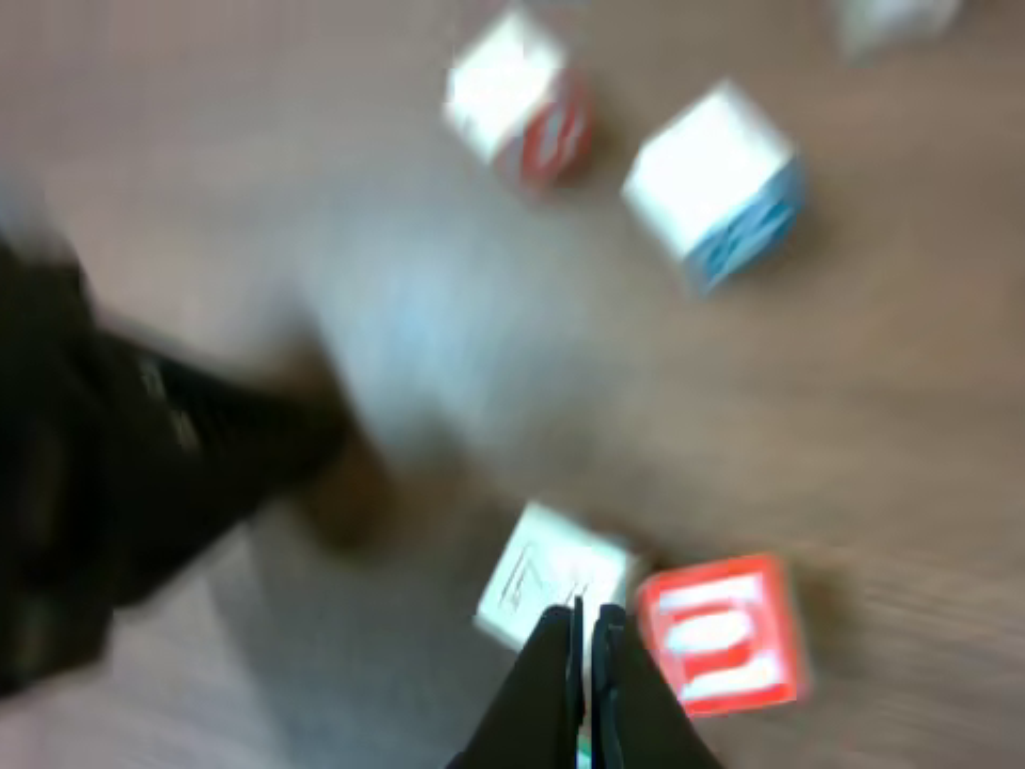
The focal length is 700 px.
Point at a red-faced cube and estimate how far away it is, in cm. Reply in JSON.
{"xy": [716, 616], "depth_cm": 14.7}
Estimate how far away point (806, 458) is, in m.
0.179
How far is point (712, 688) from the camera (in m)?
0.145
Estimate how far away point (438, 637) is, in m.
0.200
